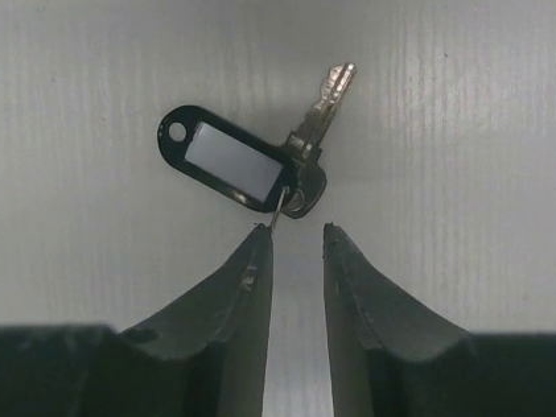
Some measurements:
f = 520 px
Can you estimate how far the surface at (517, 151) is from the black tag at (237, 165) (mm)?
89
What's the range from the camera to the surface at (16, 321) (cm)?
19.0
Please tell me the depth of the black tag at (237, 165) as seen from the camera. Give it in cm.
16.7
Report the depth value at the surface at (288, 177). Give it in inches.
6.5
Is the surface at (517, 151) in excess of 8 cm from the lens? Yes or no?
yes
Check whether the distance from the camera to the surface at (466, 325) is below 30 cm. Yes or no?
yes
